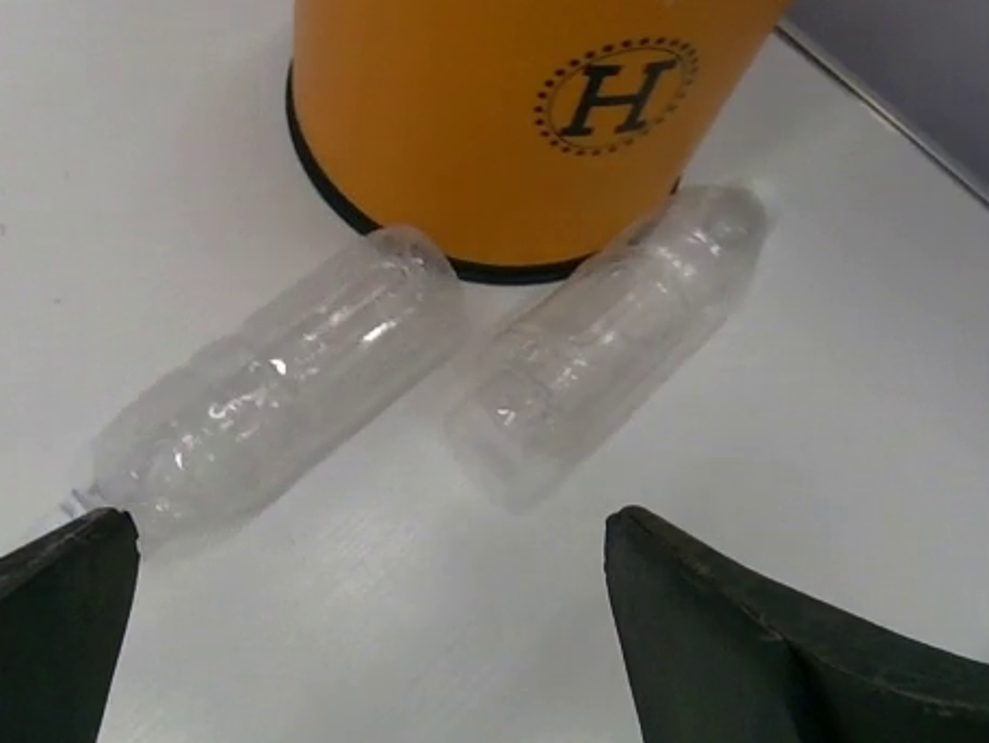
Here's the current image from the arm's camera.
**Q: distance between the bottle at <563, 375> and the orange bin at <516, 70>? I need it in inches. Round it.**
Around 6 inches

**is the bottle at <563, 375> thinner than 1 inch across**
Nope

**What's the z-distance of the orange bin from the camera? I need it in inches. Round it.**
Around 13 inches

